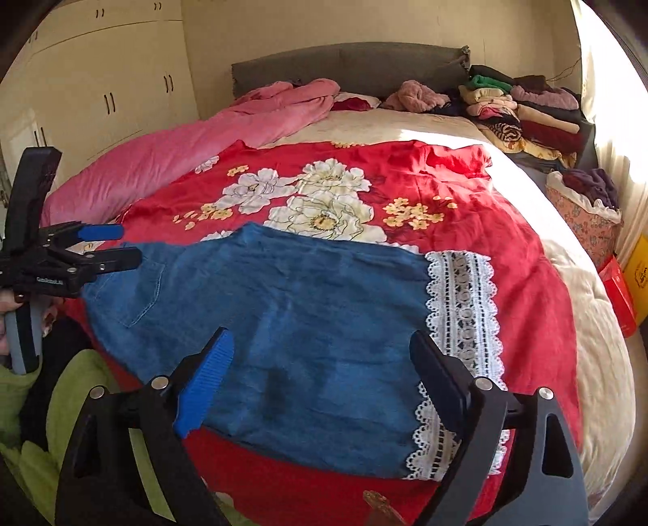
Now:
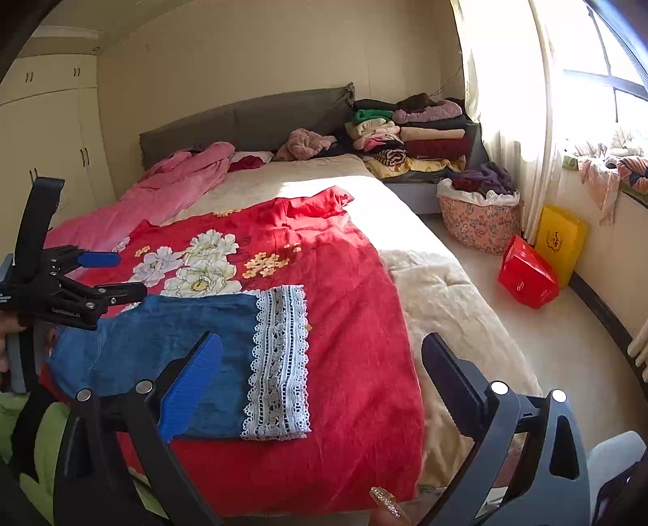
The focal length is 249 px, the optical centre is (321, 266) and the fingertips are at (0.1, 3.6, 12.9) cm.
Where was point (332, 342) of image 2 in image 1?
[521, 346]
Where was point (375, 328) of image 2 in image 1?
[556, 335]
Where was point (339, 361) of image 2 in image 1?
[531, 375]
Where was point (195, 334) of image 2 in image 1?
[326, 294]
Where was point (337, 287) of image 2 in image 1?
[513, 268]
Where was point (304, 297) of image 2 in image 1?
[491, 275]
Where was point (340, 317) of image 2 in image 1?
[525, 312]
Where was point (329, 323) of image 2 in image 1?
[515, 317]
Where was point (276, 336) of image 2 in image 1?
[462, 324]
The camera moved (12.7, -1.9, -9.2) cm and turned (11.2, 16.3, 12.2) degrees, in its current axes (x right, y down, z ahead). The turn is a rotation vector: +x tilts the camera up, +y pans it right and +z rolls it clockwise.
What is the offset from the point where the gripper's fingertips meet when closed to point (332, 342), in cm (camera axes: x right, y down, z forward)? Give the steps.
Same point in image 1: (521, 346)
Lens distortion: too large to triangulate
Depth by eye ≈ 28.2 cm
Right of the camera ≈ 1.3 cm
Down from the camera ≈ 9.0 cm
From the fingertips = (right, down, depth) − fingertips = (1.3, 9.0, 28.2) − (0.1, 3.6, 12.9) = (1.2, 5.4, 15.3) cm
Between the fingers? no
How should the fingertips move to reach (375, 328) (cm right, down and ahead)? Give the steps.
Same point in image 1: (556, 335)
Lens distortion: too large to triangulate
Depth by eye ≈ 29.3 cm
Right of the camera ≈ 6.6 cm
Down from the camera ≈ 7.6 cm
From the fingertips = (right, down, depth) − fingertips = (6.6, 7.6, 29.3) − (0.1, 3.6, 12.9) = (6.5, 4.0, 16.4) cm
Between the fingers? no
